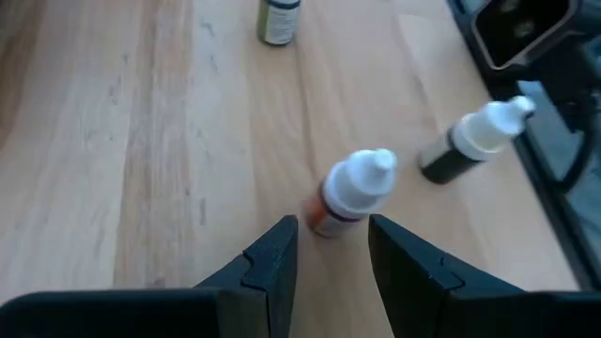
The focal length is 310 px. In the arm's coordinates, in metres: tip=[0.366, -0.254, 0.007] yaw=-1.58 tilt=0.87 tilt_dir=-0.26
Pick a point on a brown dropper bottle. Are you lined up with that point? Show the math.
Brown dropper bottle: pixel (349, 193)
Where the gripper would land if it went straight down: (331, 225)
Error right in the picture: about -0.003 m
Error up in the picture: about 0.001 m
Picture right, in the arm's axes = (cos(yaw), sin(yaw)) = (cos(-1.58), sin(-1.58)) = (-0.009, -1.000)
Picture up, in the arm's axes = (-sin(yaw), cos(yaw)) = (1.000, -0.009)
Move = error right * picture right + error up * picture up = -0.003 * (-0.009, -1.000) + 0.001 * (1.000, -0.009) = (0.001, 0.003) m
Goal = tip + move = (0.366, -0.254) + (0.001, 0.003) = (0.367, -0.251) m
Distance to move = sqrt(0.001^2 + 0.003^2) = 0.003 m
Lined up (within 0.02 m)? 0.003 < 0.02, so yes
